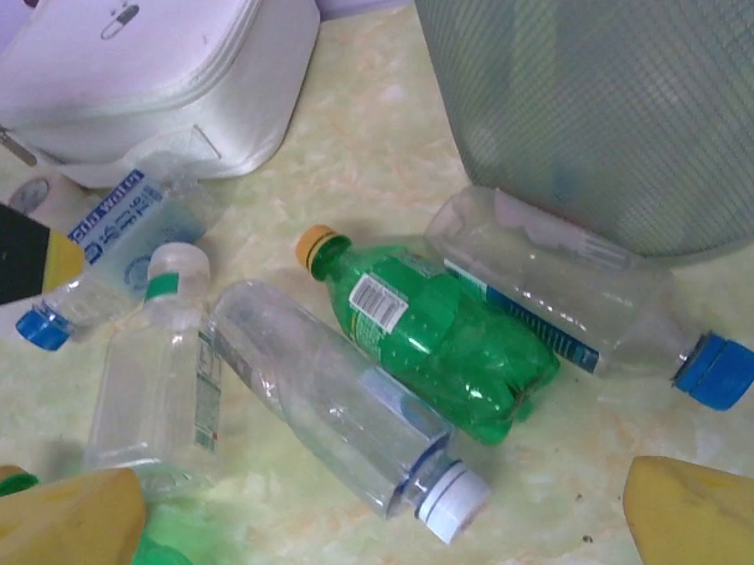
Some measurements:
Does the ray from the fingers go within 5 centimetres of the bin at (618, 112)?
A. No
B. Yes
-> A. No
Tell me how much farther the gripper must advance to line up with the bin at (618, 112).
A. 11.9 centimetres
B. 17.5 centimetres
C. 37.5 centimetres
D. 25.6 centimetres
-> A. 11.9 centimetres
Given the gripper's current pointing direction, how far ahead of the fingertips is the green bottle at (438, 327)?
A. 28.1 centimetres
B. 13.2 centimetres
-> B. 13.2 centimetres
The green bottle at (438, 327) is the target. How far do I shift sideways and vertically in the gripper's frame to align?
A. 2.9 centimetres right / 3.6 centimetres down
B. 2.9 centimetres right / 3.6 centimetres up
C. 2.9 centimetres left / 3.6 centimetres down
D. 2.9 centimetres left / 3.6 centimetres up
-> A. 2.9 centimetres right / 3.6 centimetres down
